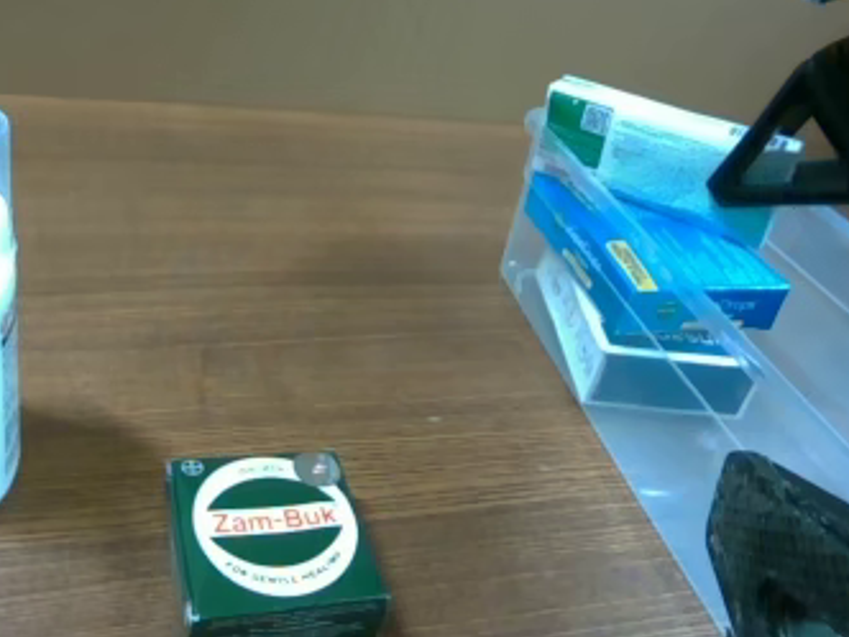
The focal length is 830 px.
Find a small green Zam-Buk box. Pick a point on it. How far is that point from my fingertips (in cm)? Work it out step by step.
Where the fingertips would meet: pixel (309, 494), depth ≈ 9.5 cm
Small green Zam-Buk box: pixel (282, 592), depth ≈ 25.6 cm
Ahead = object depth − fingertip depth = 25.6 − 9.5 = 16.1 cm
Right of the fingertips ≈ -1.0 cm
Down from the fingertips ≈ 8.8 cm
Distance = √(ahead² + right² + down²) = √(16.1² + (-1.0)² + 8.8²) = 18.4 cm
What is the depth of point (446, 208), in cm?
55.2
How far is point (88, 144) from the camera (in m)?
0.538
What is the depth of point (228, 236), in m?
0.473
